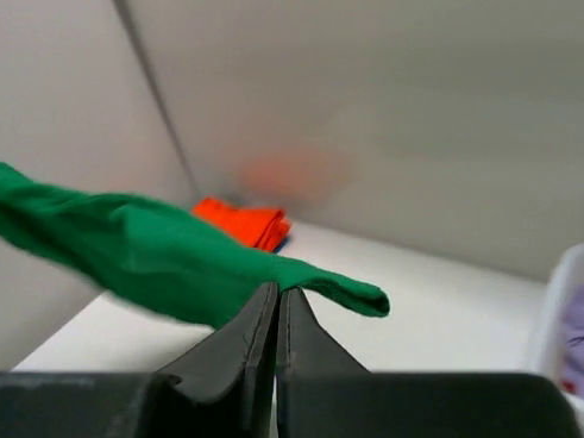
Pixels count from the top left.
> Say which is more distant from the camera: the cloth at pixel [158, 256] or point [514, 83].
Point [514, 83].
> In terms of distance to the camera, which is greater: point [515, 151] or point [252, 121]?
Point [252, 121].
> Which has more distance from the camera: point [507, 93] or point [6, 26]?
Point [6, 26].
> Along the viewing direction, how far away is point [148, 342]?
0.82 m.
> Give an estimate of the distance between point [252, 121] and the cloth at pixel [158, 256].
0.71 m.
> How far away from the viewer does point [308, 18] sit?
0.69 m.
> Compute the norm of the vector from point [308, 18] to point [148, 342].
0.59 m.
